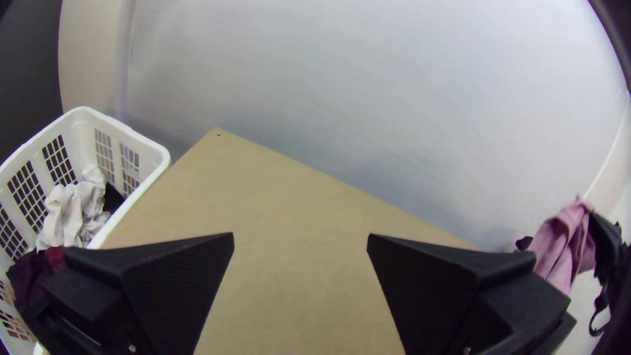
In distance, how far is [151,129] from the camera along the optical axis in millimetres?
619

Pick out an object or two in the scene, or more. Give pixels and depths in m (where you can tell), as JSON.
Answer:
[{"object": "t-shirt", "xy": [565, 243]}, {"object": "white basket", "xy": [155, 154], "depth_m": 0.405}]

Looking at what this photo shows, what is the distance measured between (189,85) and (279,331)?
23.11 inches

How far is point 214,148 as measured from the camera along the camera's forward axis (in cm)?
45.6

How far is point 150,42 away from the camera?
436mm

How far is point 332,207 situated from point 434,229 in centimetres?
33.0

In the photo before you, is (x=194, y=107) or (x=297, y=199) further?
(x=194, y=107)

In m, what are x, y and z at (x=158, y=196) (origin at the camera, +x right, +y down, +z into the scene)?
(-0.232, 0.025, 0.320)

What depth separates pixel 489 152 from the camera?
471mm

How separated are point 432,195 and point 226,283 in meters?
0.60

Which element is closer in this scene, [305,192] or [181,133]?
[305,192]

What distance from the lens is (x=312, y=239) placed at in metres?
0.38

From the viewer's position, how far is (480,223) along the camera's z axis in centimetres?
61.1

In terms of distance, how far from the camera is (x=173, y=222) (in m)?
0.30

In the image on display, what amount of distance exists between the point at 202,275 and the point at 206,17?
55.9 centimetres

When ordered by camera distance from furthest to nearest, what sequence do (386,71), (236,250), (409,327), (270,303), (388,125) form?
(388,125)
(386,71)
(236,250)
(270,303)
(409,327)

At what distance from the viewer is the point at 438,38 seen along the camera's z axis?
1.139ft

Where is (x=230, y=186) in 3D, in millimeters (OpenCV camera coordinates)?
(-126, 8, 400)
